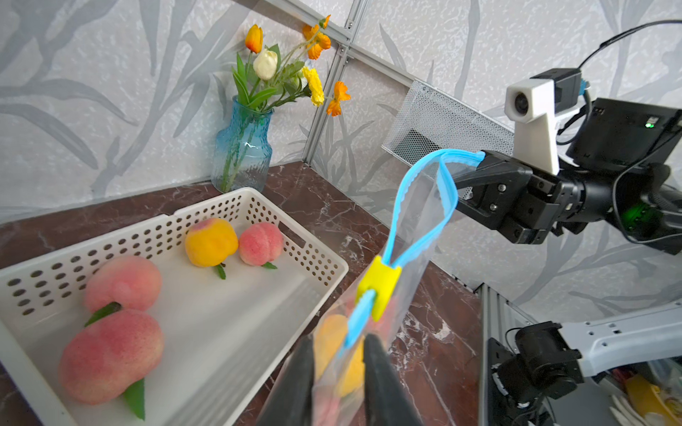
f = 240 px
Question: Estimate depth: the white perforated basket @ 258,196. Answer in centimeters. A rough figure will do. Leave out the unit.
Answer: 48

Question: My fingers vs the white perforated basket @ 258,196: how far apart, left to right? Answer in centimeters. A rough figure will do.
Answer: left: 16

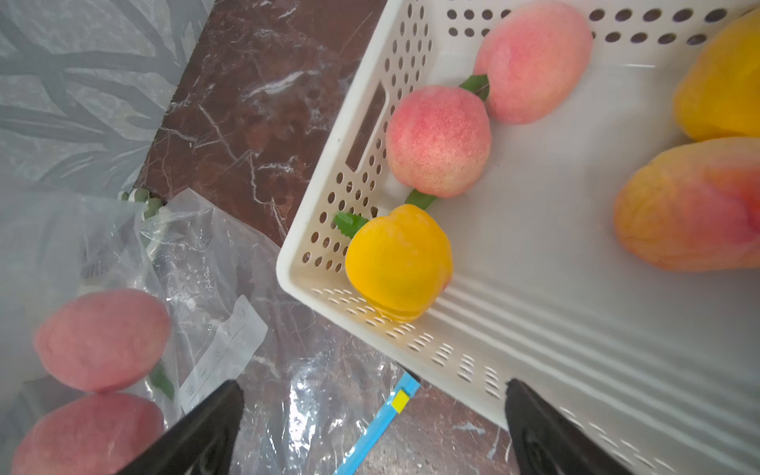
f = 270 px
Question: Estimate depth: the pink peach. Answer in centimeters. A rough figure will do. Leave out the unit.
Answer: 17

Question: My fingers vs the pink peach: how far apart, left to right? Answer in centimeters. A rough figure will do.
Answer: right: 4

